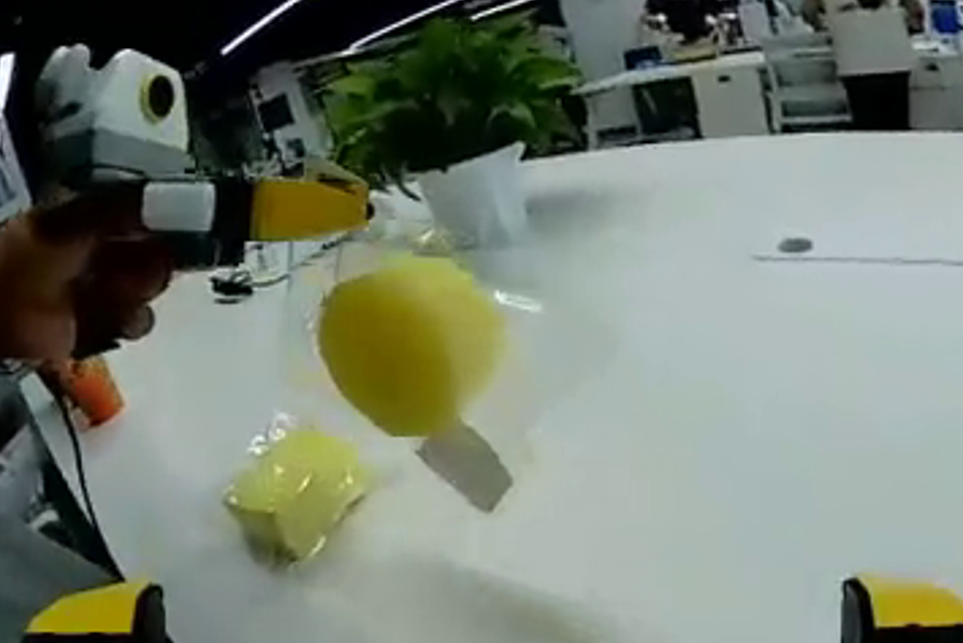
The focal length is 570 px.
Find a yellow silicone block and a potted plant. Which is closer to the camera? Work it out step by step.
Yellow silicone block: pixel (410, 335), depth ~ 21.7 cm
Potted plant: pixel (448, 112), depth ~ 68.0 cm
Comparison: 21.7 < 68.0
Closer to the camera: yellow silicone block
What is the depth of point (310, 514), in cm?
34.9
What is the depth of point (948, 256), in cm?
42.0
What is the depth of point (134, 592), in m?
0.090
